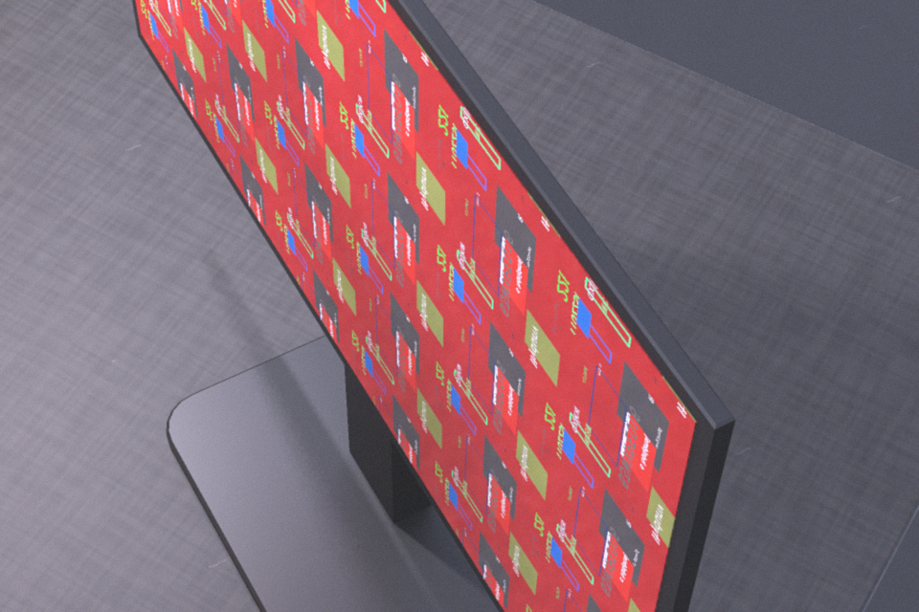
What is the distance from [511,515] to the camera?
87.3 cm

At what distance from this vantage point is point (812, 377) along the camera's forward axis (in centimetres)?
120.9

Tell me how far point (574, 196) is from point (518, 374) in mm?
517

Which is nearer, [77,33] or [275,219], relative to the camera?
[275,219]

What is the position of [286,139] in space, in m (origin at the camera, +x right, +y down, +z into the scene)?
(-0.084, -0.082, 0.959)

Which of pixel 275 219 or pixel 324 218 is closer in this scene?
pixel 324 218

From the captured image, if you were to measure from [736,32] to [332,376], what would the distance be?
125.3cm

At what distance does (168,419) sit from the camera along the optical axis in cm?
117.5

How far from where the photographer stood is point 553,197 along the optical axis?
2.227 feet

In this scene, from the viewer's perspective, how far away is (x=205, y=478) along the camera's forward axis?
3.774ft

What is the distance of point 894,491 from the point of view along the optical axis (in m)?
1.164

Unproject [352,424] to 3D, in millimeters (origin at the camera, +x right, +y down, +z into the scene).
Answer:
(-61, 68, 1125)

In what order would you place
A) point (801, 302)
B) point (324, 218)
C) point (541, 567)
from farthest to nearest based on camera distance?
point (801, 302), point (324, 218), point (541, 567)

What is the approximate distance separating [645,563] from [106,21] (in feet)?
2.515

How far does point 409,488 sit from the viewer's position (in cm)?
111.2

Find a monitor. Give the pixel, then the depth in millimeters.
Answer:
[428,338], 878 millimeters

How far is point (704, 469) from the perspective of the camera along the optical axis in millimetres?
649

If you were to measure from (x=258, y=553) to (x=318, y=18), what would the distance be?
397 mm
